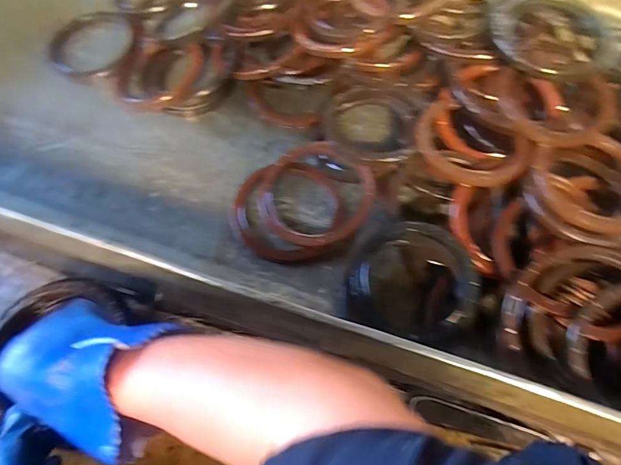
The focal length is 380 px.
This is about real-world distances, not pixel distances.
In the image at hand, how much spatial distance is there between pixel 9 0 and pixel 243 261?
0.662m

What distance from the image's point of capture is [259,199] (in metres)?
0.541

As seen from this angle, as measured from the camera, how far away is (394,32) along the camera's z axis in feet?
1.963

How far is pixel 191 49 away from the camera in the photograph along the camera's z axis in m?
0.616

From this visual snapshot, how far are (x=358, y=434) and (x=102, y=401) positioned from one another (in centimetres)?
18.8

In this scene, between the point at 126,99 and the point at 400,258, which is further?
the point at 126,99

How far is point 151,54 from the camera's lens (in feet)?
2.044

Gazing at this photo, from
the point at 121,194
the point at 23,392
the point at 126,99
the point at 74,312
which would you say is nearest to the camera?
the point at 23,392

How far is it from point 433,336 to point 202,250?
30.8cm

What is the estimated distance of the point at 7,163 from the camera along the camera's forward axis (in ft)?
1.794

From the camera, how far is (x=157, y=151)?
0.576 metres

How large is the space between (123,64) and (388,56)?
1.476 ft

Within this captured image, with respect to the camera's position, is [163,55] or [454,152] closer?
[454,152]

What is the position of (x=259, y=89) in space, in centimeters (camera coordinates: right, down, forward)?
(-8.4, -23.5, 62.3)

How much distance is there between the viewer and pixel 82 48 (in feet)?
2.080

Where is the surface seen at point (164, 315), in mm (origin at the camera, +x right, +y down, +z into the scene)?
(-233, 133, 601)

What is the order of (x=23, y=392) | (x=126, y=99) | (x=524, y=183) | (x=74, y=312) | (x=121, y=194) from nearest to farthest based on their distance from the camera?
(x=23, y=392), (x=74, y=312), (x=524, y=183), (x=121, y=194), (x=126, y=99)

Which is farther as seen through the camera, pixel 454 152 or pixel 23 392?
pixel 454 152

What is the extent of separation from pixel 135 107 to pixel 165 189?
0.521ft

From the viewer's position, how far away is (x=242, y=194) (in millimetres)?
537

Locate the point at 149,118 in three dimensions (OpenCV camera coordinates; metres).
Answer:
(-0.252, -0.178, 0.591)

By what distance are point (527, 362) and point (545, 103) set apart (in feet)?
1.157

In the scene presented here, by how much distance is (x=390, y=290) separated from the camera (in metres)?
0.525
